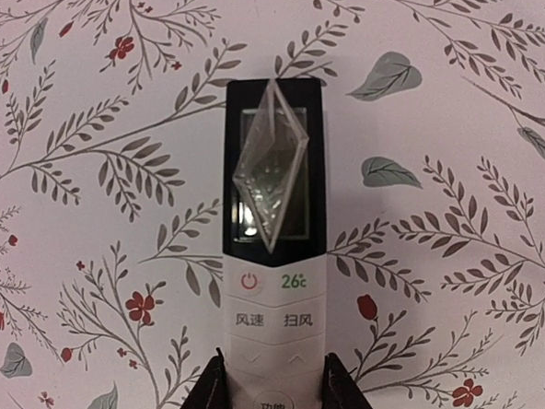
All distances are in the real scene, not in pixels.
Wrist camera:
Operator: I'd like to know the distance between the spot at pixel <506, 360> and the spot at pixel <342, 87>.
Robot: 13 cm
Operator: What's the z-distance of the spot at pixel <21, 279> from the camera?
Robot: 11 cm
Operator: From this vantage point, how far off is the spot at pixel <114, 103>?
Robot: 12 cm
